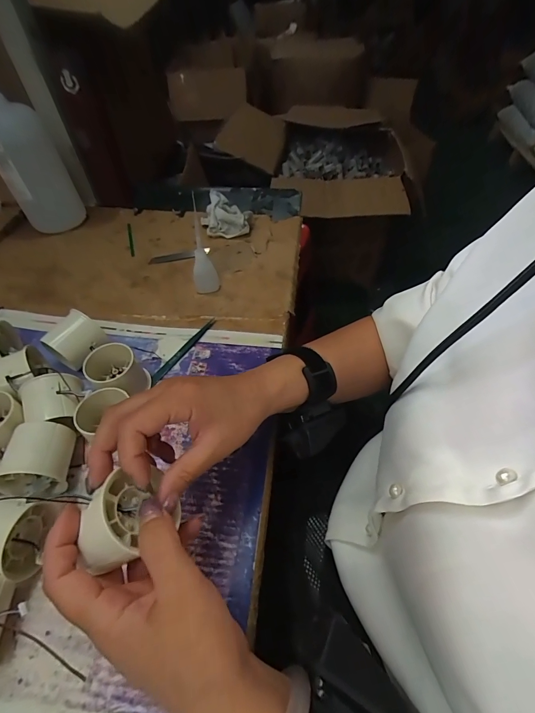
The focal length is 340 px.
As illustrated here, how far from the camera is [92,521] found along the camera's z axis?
0.204 meters

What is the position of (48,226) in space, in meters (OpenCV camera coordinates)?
(-0.384, -0.228, 0.589)

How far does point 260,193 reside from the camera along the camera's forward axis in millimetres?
687

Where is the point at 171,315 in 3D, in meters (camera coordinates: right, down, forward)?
(-0.132, -0.056, 0.460)

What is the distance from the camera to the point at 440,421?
0.732ft

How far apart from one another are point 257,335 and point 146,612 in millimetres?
308

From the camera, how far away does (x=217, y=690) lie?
6.39 inches

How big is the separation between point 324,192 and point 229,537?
1.250 meters

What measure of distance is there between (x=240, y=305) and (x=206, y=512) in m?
0.268

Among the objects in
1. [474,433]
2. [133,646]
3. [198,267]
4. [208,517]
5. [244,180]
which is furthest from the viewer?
[244,180]

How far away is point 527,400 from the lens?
0.607 feet

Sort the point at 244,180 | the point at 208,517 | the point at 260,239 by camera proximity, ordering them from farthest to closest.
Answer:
the point at 244,180
the point at 260,239
the point at 208,517

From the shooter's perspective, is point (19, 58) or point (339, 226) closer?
point (19, 58)

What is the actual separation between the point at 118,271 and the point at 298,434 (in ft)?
1.321

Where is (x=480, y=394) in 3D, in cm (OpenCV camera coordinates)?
(13.4, 2.4, 21.1)

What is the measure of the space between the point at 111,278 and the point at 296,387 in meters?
0.380

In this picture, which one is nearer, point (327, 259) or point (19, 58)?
point (19, 58)

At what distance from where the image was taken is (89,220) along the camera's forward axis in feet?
2.011

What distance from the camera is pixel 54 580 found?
182 millimetres

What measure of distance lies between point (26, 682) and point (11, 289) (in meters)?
0.453

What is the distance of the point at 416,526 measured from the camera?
211mm

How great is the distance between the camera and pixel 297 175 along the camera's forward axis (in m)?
1.423

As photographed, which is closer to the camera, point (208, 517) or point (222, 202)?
point (208, 517)
